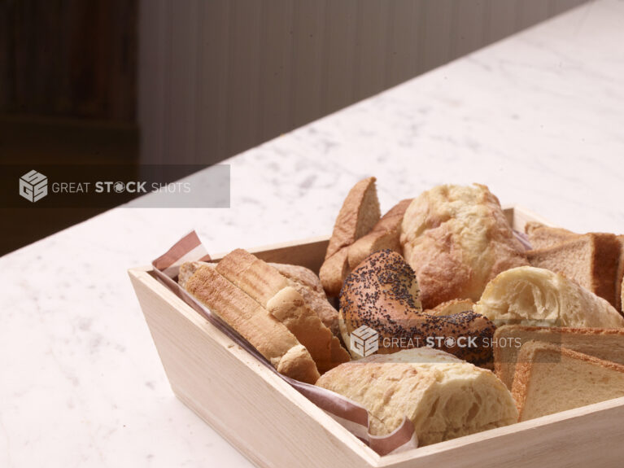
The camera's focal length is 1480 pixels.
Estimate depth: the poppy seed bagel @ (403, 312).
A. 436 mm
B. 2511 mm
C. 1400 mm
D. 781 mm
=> D
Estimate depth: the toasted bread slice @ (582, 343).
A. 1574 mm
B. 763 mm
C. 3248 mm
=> B
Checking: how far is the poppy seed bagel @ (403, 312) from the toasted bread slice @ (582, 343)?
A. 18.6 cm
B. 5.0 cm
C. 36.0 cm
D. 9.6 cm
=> D
